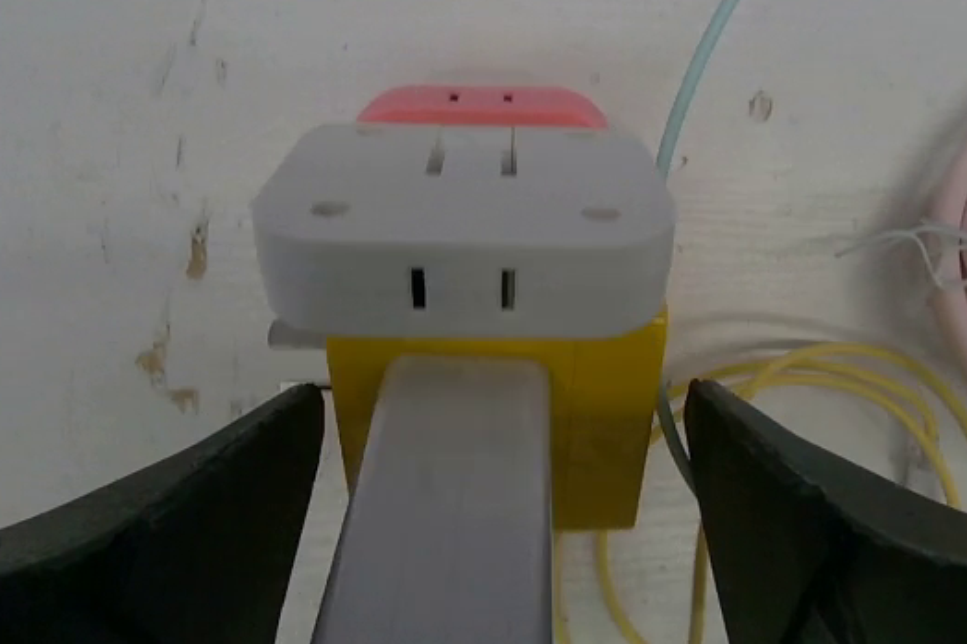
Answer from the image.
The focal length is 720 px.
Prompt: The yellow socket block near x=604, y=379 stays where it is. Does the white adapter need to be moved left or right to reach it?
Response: right

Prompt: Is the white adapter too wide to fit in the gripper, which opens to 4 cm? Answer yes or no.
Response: yes

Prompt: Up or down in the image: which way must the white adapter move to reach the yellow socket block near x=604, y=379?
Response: down

